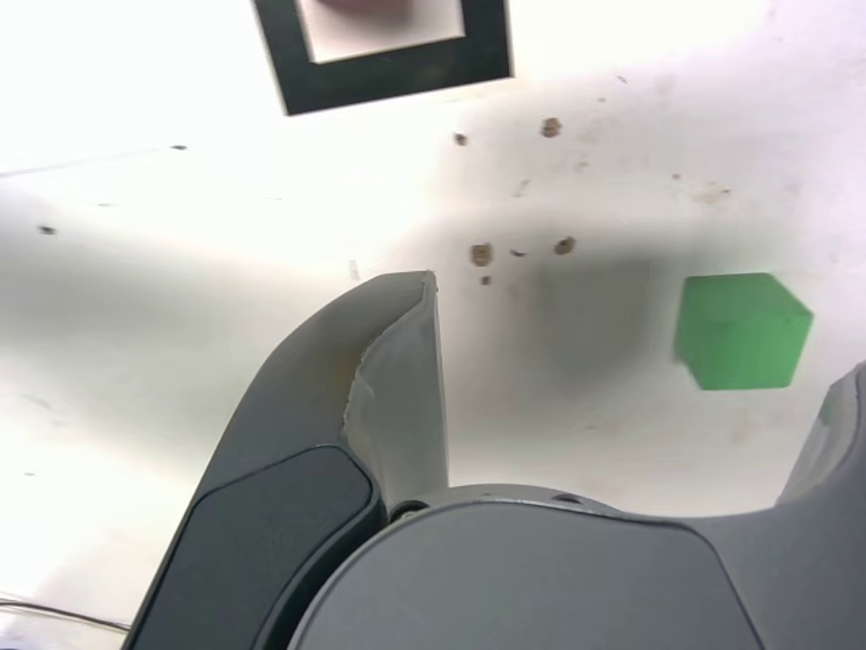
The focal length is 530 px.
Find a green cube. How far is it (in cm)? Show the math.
Pixel: (742, 331)
Edges: (677, 331), (808, 331)
Span in the image = 808 - 677 = 131 px
Physical span ≈ 5.8 cm
Distance from the camera = focal length * physical span / span in the image = 530 * 5.8 / 131 = 23.5 cm
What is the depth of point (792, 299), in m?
0.23
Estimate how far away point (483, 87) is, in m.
0.22
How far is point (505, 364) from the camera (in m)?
0.29
